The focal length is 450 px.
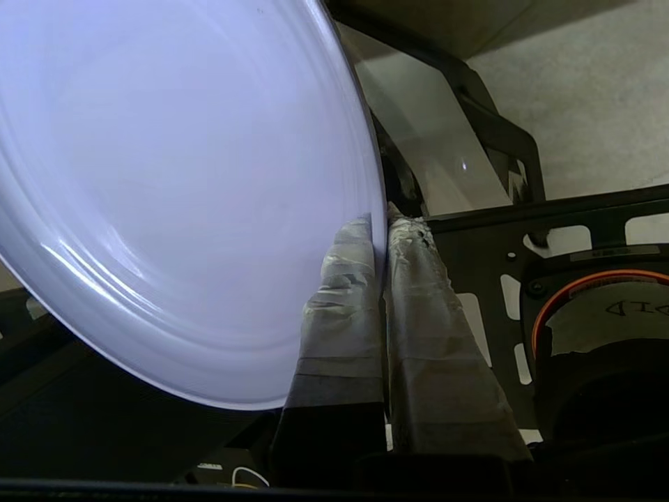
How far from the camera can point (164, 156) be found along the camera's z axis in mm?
193

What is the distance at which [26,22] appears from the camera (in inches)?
6.87

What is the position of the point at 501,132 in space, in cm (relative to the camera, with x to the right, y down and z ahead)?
(19.6, -13.9, 52.5)

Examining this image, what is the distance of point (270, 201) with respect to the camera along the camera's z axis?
7.00 inches

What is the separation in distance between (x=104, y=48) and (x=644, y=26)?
2.320 ft

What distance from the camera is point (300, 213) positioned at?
0.562ft

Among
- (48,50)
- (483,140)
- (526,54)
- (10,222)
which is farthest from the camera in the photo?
(526,54)

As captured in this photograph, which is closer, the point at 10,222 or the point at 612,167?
the point at 10,222

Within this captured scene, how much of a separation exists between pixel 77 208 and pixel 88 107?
0.170 feet

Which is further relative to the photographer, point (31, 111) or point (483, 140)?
point (483, 140)

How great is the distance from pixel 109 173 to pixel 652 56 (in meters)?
0.726

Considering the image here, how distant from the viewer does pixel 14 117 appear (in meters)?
0.195

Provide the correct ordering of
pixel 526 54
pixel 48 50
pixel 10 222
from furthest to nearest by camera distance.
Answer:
pixel 526 54, pixel 10 222, pixel 48 50

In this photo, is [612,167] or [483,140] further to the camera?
[612,167]

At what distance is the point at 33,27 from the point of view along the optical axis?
174 mm

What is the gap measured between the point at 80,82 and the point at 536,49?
668 millimetres

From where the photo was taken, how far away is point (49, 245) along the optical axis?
0.722 feet

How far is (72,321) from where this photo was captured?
219mm

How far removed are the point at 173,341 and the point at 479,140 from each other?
0.435m

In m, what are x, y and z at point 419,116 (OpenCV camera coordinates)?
(0.099, -0.156, 0.524)

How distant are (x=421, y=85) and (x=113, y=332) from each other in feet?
1.361

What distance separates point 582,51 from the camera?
25.36 inches

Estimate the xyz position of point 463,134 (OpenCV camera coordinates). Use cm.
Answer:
(15.1, -13.7, 52.8)
